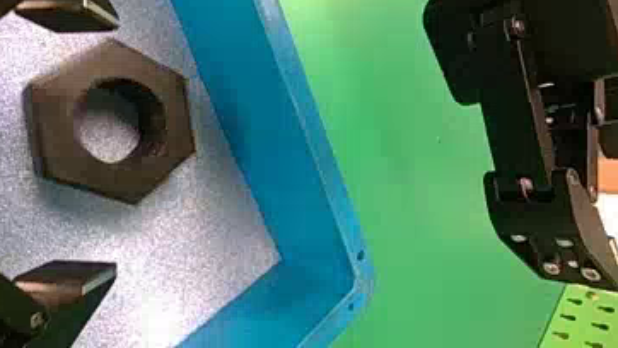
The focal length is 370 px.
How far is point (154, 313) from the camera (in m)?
0.26
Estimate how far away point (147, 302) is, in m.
0.26
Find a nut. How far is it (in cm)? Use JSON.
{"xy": [113, 69], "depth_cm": 22.5}
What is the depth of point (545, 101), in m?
0.13
